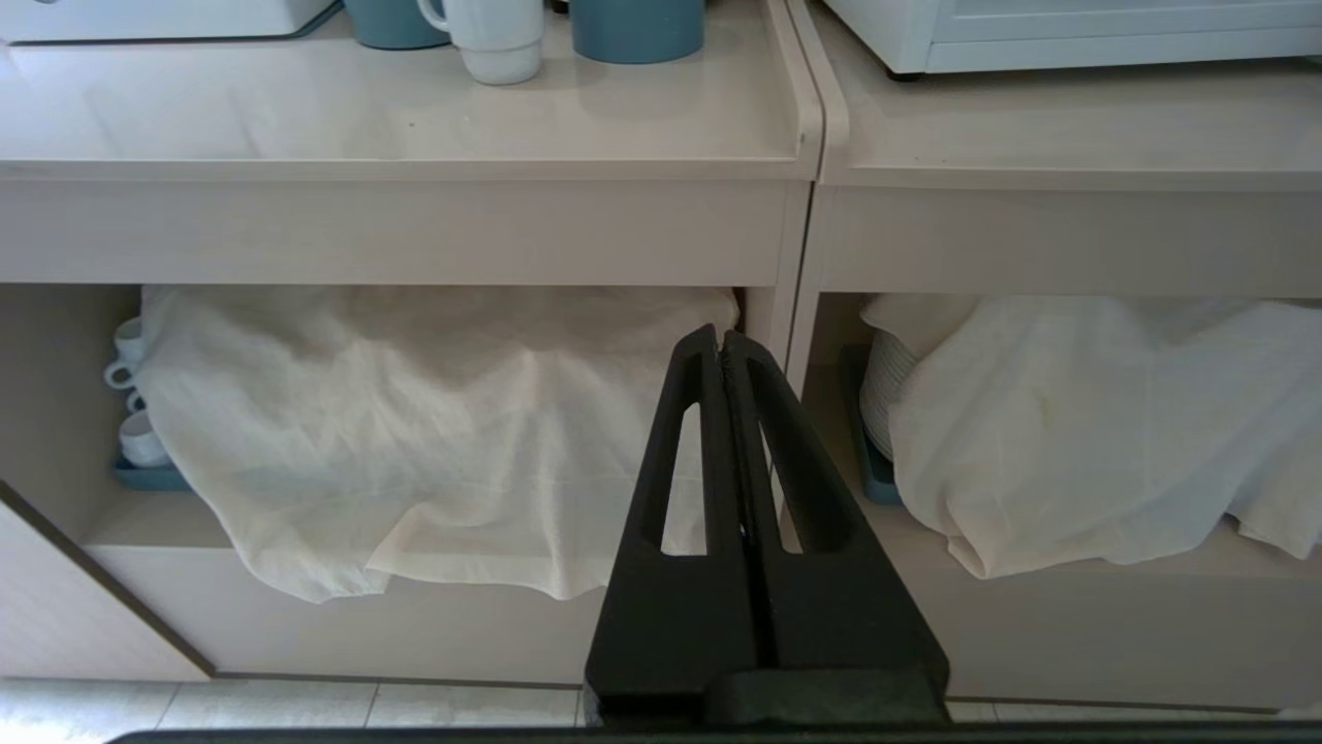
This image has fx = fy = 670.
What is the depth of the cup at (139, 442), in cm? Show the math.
Physical size ≈ 6.8 cm
Opposite edges: (127, 419), (152, 467)
Size in the image = √((152 - 127)² + (467 - 419)²) = 54 px
Depth = focal length · physical size / size in the image = 670 · 6.8 / 54 = 84.4 cm
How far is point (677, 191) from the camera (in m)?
0.450
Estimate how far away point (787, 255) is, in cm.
48.7
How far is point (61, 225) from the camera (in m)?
0.485
